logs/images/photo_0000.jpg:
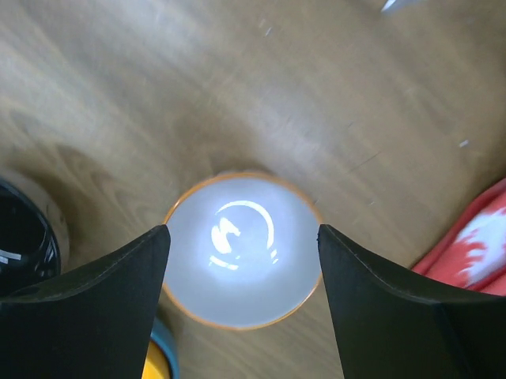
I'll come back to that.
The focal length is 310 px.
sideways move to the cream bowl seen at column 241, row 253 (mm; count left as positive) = 5
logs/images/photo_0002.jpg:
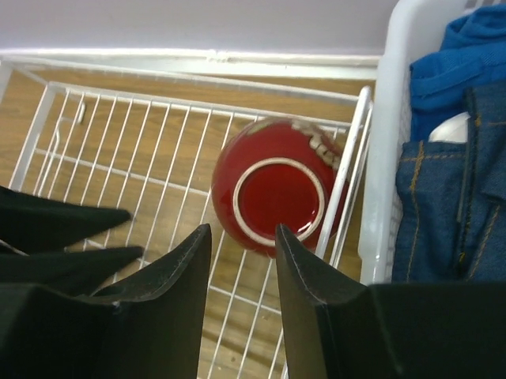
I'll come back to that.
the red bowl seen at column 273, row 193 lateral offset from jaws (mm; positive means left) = -18
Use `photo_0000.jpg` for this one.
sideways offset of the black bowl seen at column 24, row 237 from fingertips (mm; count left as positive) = 161
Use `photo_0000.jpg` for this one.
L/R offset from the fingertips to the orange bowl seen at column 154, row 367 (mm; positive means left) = 62
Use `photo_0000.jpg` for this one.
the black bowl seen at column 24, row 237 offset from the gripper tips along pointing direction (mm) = 38
